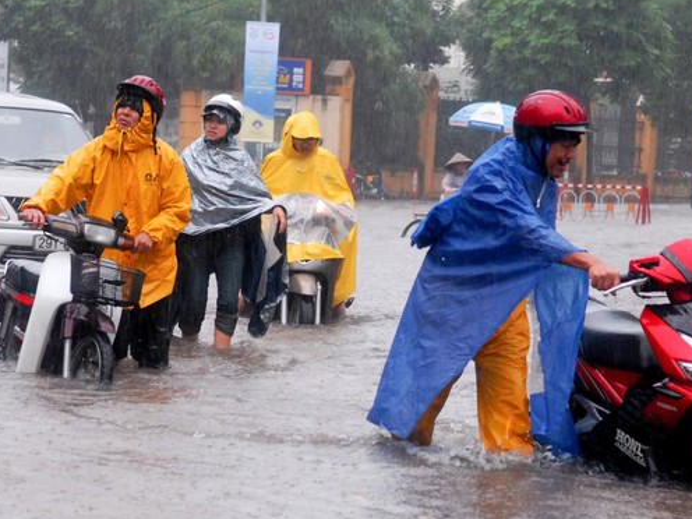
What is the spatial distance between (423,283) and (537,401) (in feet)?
2.16

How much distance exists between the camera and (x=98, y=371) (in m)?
8.23

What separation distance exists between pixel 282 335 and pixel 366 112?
106 feet

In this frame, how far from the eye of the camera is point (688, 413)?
235 inches

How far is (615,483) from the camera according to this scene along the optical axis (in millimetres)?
6365

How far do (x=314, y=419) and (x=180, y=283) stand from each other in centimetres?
270

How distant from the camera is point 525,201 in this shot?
640 centimetres

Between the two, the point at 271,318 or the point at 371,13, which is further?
the point at 371,13

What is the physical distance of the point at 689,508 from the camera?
588 cm

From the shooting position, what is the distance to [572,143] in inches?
253

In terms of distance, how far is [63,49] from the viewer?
135 ft

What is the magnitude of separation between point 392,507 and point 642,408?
108 cm

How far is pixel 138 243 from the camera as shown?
822 centimetres

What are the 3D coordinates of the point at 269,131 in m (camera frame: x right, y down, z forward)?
(-1.49, -2.50, 32.52)

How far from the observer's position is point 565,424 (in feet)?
21.4

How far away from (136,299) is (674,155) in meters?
45.0

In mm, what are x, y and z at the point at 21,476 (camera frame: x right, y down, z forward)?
(-1171, 783, 6006)

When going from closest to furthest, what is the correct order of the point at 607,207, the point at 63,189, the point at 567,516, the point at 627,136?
the point at 567,516 < the point at 63,189 < the point at 607,207 < the point at 627,136

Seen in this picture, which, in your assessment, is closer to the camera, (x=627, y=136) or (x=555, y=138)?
(x=555, y=138)

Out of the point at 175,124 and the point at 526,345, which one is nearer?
the point at 526,345

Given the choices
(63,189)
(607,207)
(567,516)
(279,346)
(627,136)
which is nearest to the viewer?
(567,516)

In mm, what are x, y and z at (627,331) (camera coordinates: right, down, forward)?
(1089, 278, 6411)

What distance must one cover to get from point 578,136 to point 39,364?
3.34 meters
